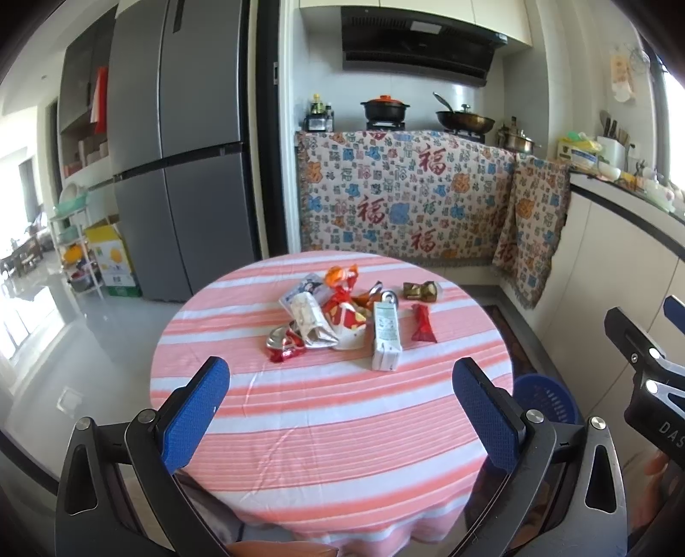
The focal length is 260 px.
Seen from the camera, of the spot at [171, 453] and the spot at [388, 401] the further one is the spot at [388, 401].
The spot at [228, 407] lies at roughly 30.5 centimeters from the camera.
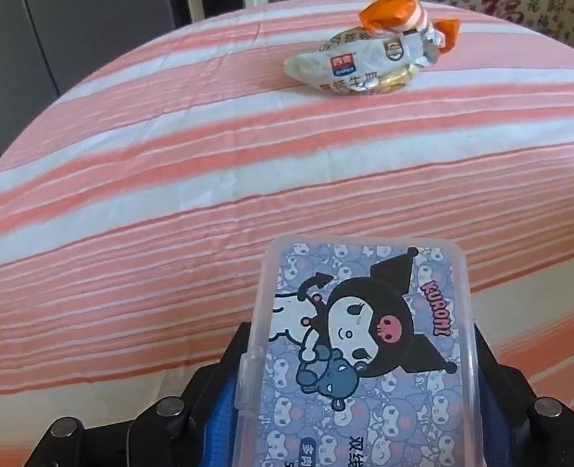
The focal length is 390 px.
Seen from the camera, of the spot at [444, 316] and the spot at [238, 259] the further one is the spot at [238, 259].
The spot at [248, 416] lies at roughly 8.6 centimeters from the camera.
